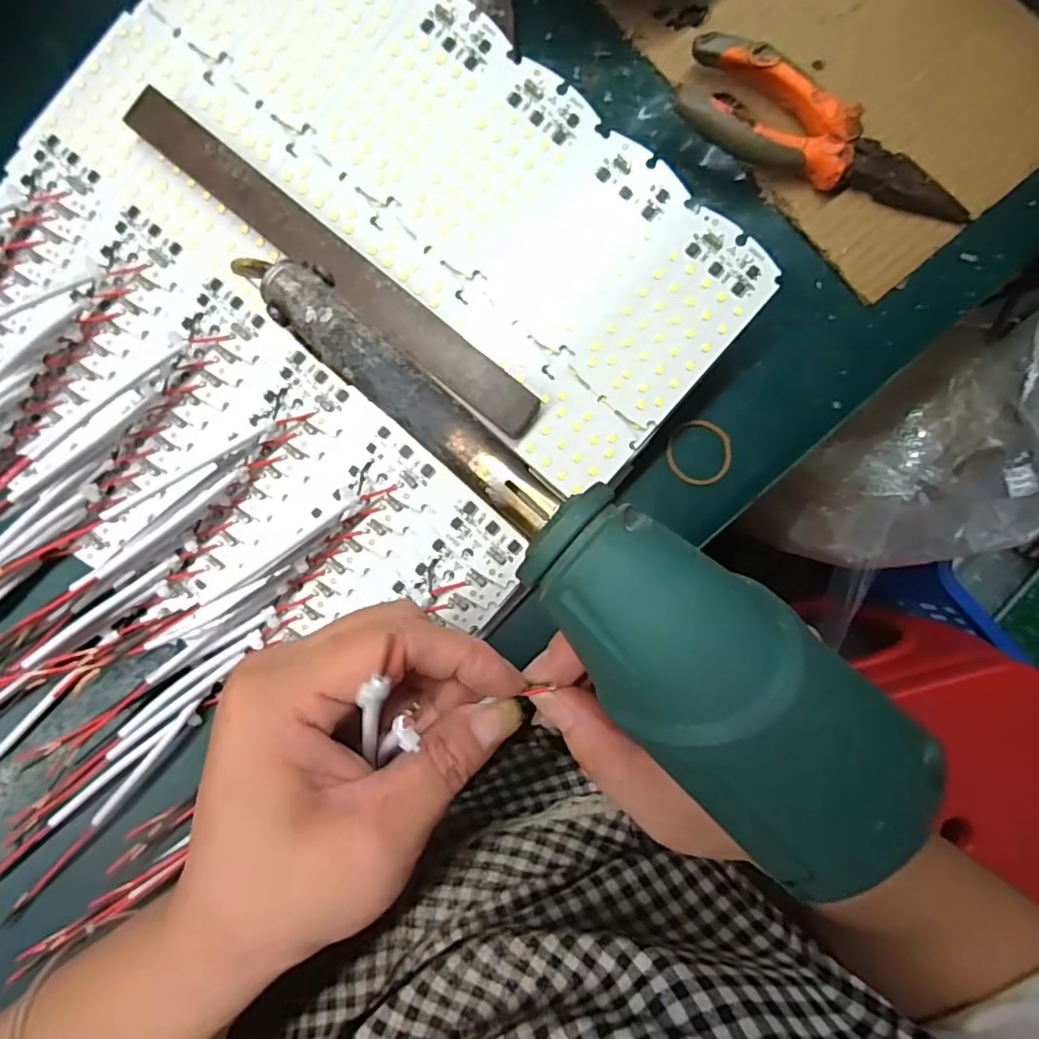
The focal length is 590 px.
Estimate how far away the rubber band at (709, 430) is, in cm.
28.8
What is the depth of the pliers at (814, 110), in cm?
28.6
